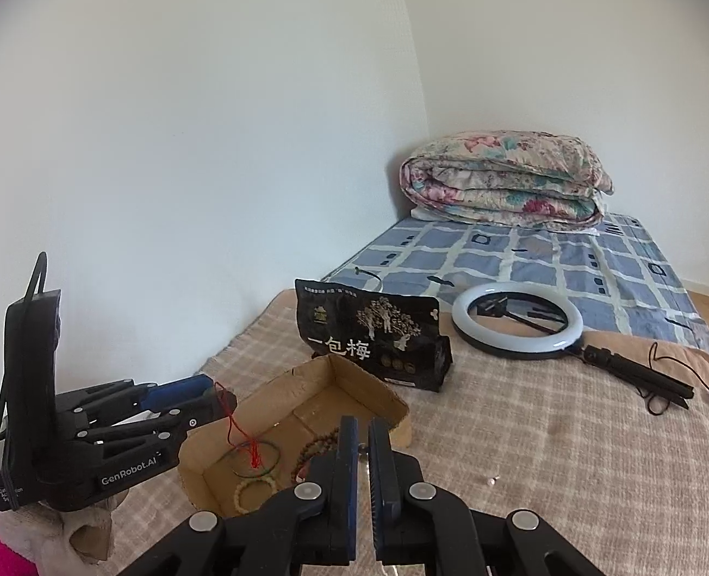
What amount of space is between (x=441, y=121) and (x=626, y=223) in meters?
0.945

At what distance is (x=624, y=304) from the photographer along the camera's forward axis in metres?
0.577

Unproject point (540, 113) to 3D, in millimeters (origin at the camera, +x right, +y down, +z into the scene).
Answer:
(807, -812, 1177)

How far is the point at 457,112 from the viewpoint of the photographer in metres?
1.367

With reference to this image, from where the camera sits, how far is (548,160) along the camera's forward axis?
874 mm

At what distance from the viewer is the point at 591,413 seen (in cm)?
35.0

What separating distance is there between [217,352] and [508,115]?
58.04 inches

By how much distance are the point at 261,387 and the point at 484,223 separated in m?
0.968

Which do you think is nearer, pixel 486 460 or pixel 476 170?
pixel 486 460

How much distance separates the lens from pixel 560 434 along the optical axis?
1.101 ft

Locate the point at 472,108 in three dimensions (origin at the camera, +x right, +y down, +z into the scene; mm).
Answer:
(530, -848, 1326)

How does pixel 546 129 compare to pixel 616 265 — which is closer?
pixel 616 265

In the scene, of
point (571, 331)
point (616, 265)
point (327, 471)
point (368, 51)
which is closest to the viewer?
point (327, 471)

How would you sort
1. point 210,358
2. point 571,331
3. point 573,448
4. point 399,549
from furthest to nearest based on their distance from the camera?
1. point 210,358
2. point 571,331
3. point 573,448
4. point 399,549

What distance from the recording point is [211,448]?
37.5cm

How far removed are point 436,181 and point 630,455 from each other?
3.469ft

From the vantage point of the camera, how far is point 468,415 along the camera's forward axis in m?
0.400

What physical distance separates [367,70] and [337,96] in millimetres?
245

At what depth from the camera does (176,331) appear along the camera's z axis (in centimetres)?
55.1

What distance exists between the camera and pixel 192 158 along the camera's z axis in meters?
0.536

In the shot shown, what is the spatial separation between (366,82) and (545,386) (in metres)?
1.052

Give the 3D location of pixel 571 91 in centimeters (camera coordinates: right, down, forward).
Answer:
(92.1, -90.6, 105.0)
